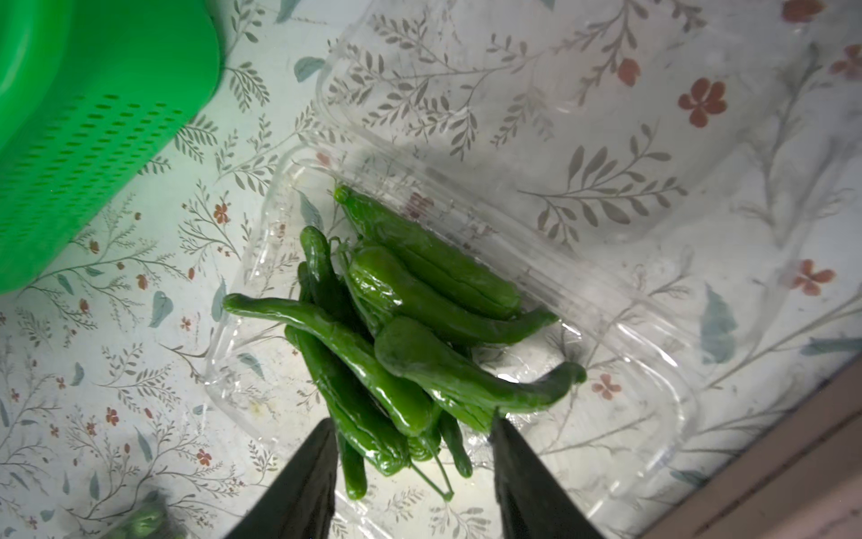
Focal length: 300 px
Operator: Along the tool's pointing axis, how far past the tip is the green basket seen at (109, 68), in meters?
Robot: 0.090 meters
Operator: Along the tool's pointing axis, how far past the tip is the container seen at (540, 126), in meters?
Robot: 0.096 meters
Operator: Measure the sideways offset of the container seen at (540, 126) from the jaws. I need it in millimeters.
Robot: 58 millimeters right
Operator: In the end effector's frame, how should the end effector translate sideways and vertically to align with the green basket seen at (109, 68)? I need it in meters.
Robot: 0.136 meters left / 0.100 meters up
